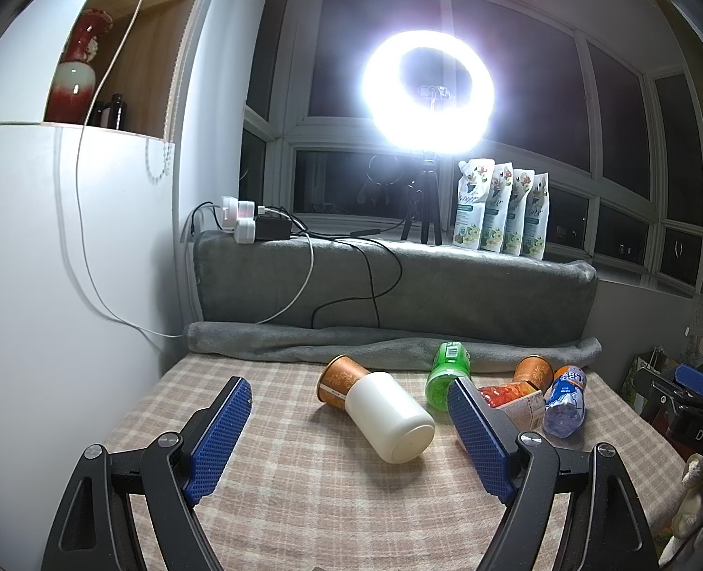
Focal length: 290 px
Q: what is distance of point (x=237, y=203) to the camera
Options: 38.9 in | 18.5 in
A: 18.5 in
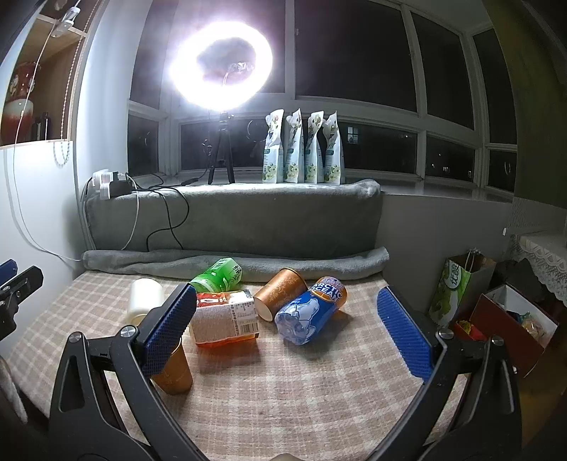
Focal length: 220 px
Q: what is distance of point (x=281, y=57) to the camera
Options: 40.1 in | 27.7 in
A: 40.1 in
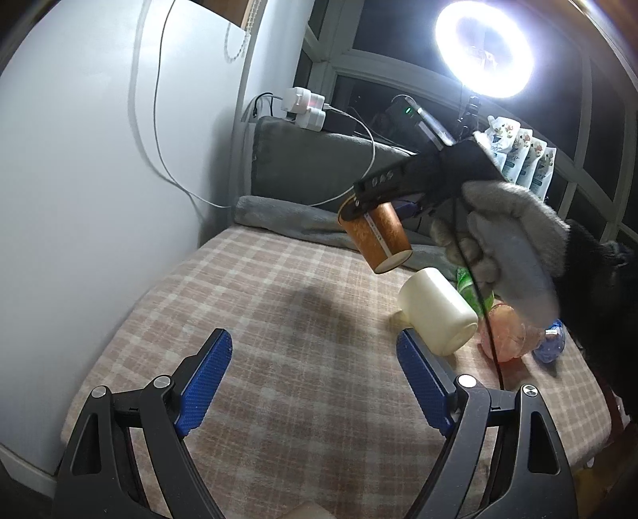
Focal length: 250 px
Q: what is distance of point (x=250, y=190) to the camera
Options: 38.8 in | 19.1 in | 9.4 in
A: 19.1 in
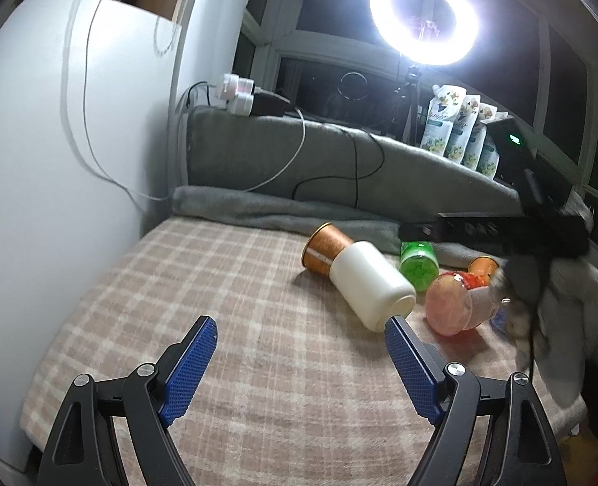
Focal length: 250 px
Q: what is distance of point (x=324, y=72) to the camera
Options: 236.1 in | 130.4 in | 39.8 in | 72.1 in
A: 39.8 in
